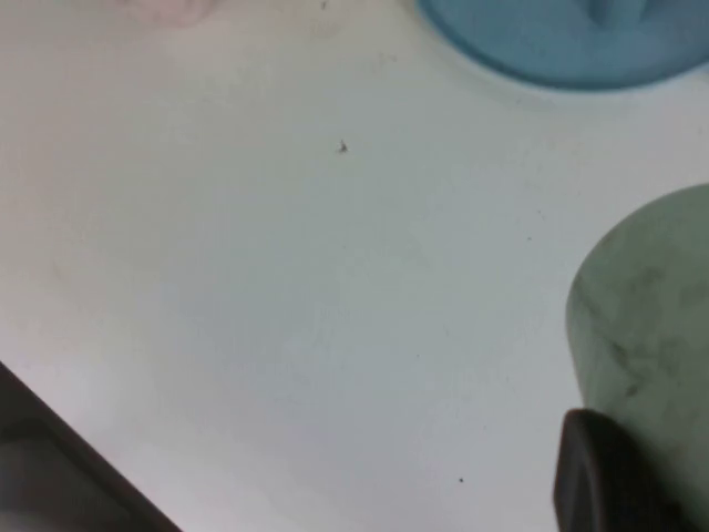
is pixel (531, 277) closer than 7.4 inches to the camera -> nope
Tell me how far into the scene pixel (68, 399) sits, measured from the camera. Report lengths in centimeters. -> approx. 36.6 centimeters
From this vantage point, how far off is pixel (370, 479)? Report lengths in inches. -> approx. 13.0 inches
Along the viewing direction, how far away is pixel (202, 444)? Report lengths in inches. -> approx. 13.7 inches
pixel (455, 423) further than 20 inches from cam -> nope
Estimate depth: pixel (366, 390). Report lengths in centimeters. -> approx. 33.2 centimeters
